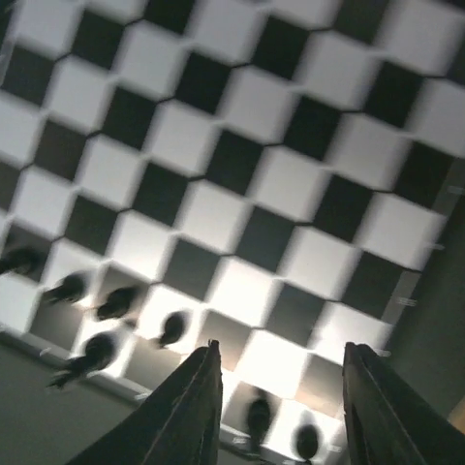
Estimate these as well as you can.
how far left or right do the fingers have to go to be in line with the black pawn located at [117, 304]
1: 9.1 cm left 2: 9.1 cm right
1: 9.1 cm left

How far must you still advance to be level with the black pawn located at [117, 304]?
1: 5.3 cm 2: 18.4 cm 3: 9.9 cm 4: 2.8 cm
3: 9.9 cm

